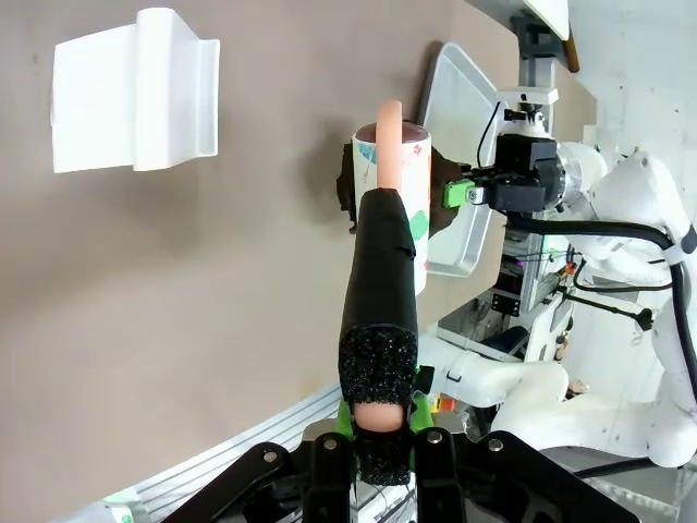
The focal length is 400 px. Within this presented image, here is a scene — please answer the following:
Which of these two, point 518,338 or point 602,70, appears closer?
point 518,338

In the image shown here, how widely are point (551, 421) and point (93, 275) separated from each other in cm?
77.2

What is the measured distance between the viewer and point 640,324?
1.874 m

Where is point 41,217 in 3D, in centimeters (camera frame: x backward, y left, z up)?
(-24.0, 23.9, 3.9)

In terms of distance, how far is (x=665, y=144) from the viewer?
250.4 centimetres

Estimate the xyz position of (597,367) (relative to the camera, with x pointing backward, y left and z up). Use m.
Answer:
(-3.264, -2.442, -0.985)

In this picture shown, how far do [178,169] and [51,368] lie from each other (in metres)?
0.212

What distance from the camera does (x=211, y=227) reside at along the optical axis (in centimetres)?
36.0

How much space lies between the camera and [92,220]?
0.899 feet

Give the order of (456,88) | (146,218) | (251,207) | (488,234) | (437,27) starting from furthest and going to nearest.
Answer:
(488,234) > (456,88) > (437,27) > (251,207) > (146,218)

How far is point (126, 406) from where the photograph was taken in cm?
33.1

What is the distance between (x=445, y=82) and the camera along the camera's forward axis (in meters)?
0.571

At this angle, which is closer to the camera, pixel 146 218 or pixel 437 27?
pixel 146 218

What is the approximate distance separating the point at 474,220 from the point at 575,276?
1.769m

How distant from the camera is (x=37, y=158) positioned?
226 mm

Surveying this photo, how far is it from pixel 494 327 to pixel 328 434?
11.058 feet

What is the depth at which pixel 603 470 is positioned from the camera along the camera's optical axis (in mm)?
589

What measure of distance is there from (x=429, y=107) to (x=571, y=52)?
3.423 metres

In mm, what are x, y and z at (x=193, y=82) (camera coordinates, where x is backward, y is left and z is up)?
(-275, 124, 148)

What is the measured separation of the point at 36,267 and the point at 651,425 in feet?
2.928

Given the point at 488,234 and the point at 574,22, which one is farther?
the point at 574,22

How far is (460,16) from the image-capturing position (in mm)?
566

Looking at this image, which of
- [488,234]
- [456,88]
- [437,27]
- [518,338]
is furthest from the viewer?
[518,338]
